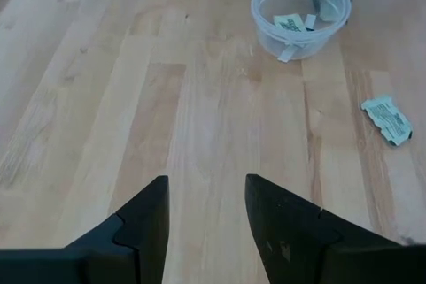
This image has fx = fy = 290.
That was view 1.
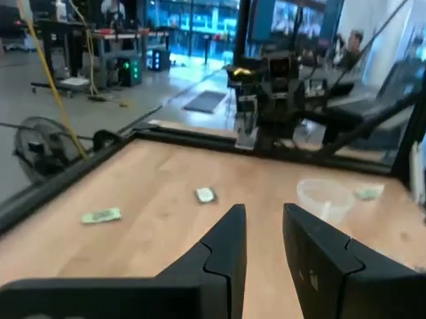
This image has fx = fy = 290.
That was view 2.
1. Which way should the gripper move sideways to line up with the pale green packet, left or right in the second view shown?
Left.
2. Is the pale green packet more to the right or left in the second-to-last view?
Right.
